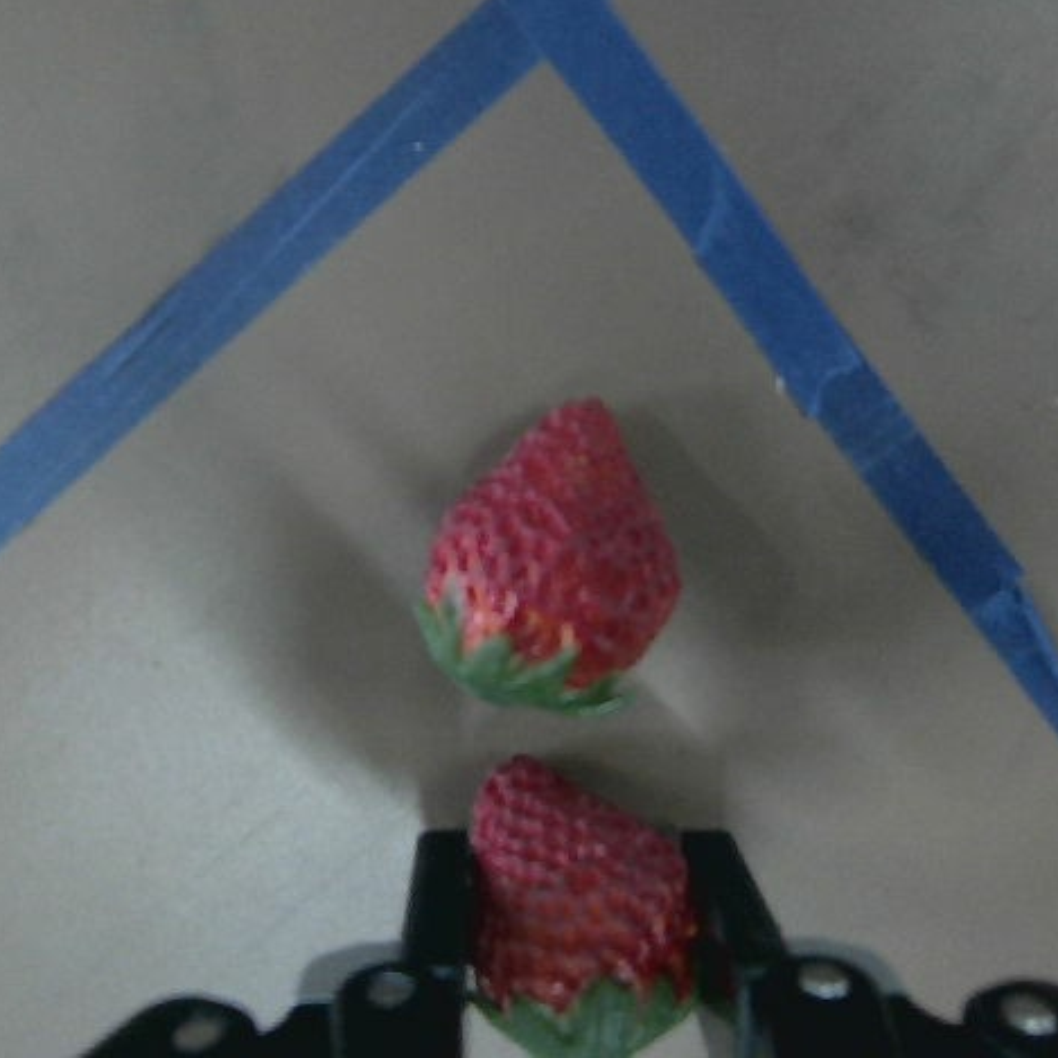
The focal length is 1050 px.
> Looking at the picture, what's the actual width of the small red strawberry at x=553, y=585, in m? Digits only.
0.032
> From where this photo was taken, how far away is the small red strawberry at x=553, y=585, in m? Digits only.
0.120
